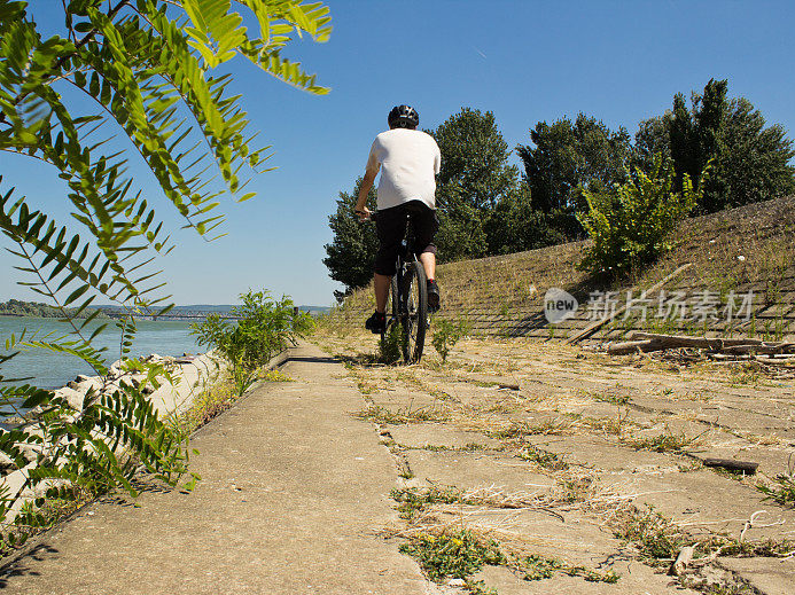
(1) What depth does the camera see the man riding bicycle at [398, 201] at in m?
Solution: about 4.79 metres
(2) Find the distance between the spot at pixel [172, 60] and the man riding bicycle at [398, 201]. Measure in m.
Solution: about 3.59 metres
(3) am i right that the spot at pixel [182, 68] is further from camera than the spot at pixel [124, 436]
(yes/no)
Solution: no
(4) How far does the camera sit from the spot at pixel [172, 60] in m?
Solution: about 1.30 metres
(5) Distance of the spot at pixel [195, 94] from the lens in m?
Solution: about 1.29 metres
(6) What's the as-the-crow-flies distance from the spot at pixel [195, 94] to the spot at pixel [182, 68] in m?
Solution: about 0.05 metres
